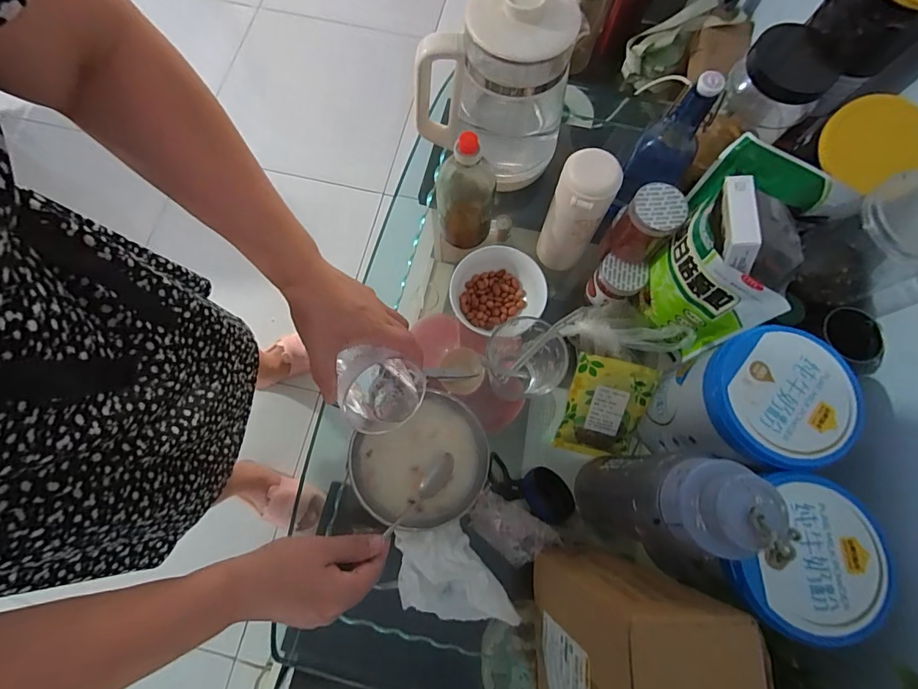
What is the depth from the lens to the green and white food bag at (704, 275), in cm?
48.2
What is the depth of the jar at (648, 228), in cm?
50.5
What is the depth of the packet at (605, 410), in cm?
53.0
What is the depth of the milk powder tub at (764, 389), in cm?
46.5
